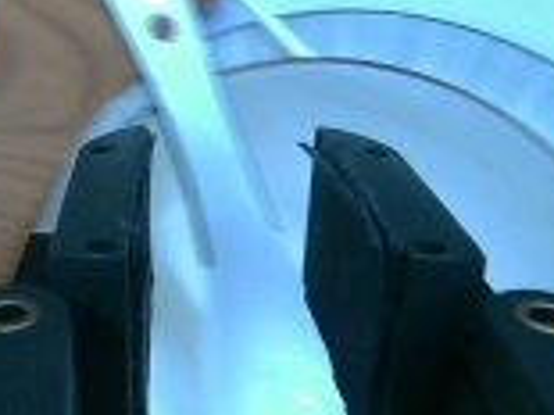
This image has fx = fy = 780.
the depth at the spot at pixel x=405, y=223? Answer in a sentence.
Measured from the camera, the spot at pixel x=405, y=223 is 8.2 cm away.
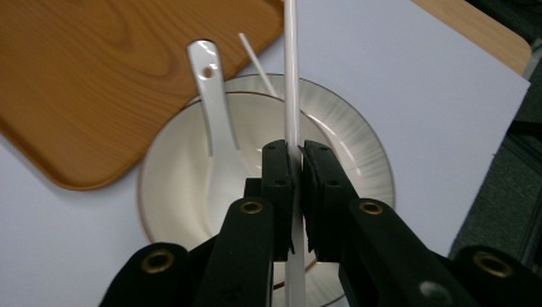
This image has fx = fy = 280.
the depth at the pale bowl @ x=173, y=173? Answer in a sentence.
Measured from the camera, the pale bowl @ x=173, y=173 is 17.0 cm away.
